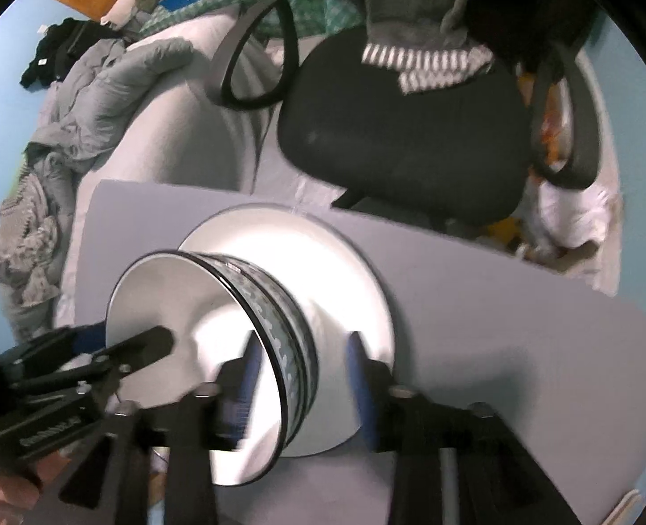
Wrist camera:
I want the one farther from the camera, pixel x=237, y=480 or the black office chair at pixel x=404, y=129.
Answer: The black office chair at pixel x=404, y=129.
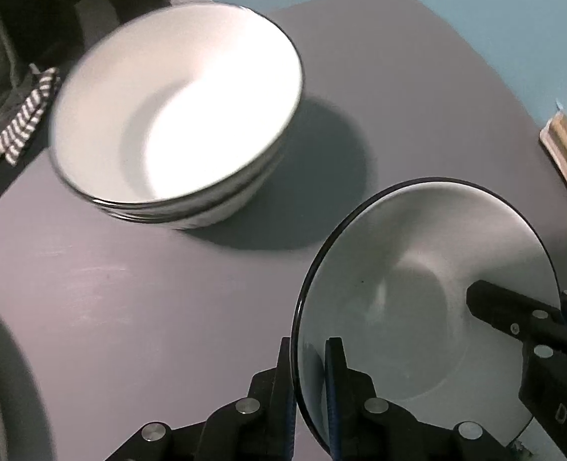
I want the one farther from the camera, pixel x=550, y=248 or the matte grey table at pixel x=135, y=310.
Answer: Pixel x=550, y=248.
